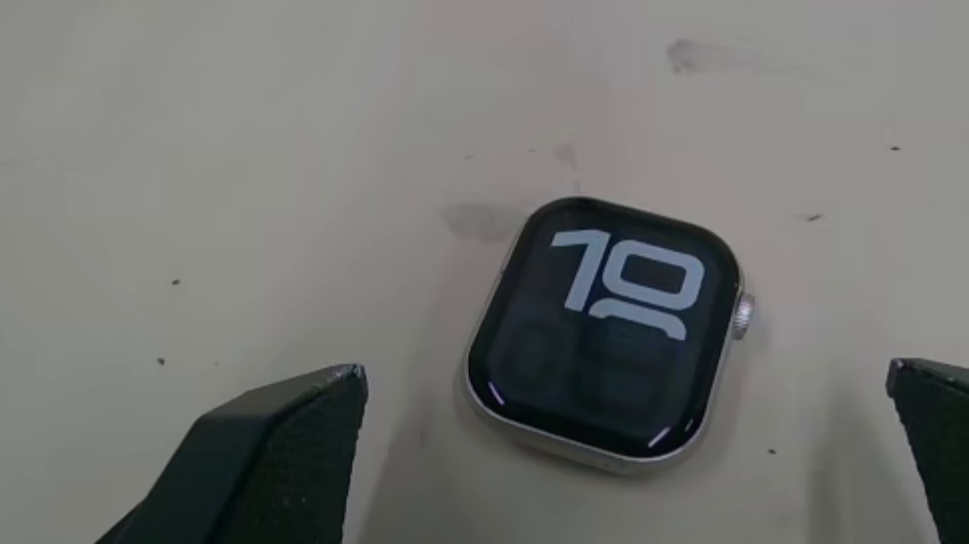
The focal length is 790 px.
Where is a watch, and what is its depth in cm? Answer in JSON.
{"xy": [617, 309], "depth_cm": 11.9}
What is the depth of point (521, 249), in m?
0.125
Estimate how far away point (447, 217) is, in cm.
13.9
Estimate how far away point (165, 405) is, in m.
0.120
